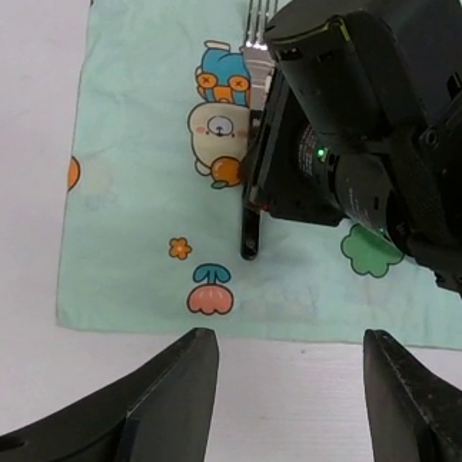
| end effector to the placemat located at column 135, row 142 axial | 250 mm |
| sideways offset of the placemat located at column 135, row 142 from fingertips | Left: 119 mm |
